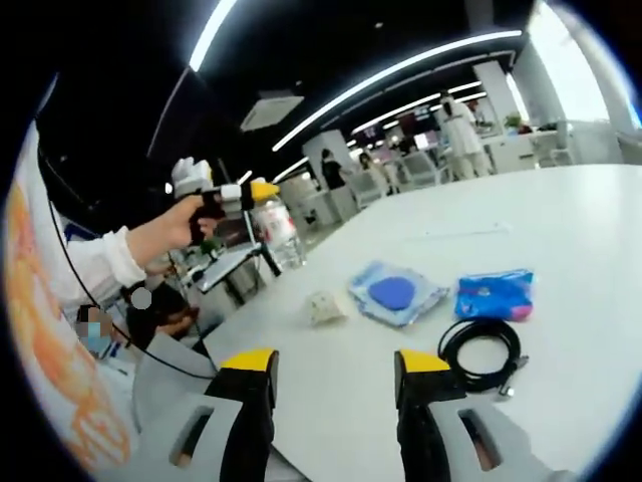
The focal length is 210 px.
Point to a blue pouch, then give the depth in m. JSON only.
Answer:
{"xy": [494, 295], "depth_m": 0.247}

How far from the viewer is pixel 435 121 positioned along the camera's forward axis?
2.511m

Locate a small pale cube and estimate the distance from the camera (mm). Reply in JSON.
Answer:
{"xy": [325, 306], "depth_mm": 377}

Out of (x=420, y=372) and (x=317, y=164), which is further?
(x=317, y=164)

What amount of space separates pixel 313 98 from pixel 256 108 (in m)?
1.648

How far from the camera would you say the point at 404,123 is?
2794mm

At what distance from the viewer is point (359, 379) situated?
0.254 metres

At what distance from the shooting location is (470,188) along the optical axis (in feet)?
2.402

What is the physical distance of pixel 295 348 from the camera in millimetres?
372

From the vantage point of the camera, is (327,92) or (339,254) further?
(327,92)

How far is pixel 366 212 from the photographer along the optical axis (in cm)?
109.2

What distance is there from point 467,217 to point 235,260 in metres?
0.761

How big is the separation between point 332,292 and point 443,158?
2.975 meters

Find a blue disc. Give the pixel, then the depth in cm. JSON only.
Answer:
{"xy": [394, 293], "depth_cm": 37.8}

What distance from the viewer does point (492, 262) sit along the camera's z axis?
12.73 inches

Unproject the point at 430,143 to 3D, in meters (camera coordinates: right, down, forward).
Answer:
(1.575, -1.730, 2.812)

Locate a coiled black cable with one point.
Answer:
[485,351]

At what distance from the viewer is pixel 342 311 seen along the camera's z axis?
0.422 metres

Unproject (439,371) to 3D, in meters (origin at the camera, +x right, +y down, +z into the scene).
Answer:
(0.049, 0.054, 0.076)

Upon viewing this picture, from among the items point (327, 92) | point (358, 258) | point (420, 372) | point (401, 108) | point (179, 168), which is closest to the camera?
point (420, 372)

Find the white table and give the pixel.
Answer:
[562,221]

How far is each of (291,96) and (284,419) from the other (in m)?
3.585
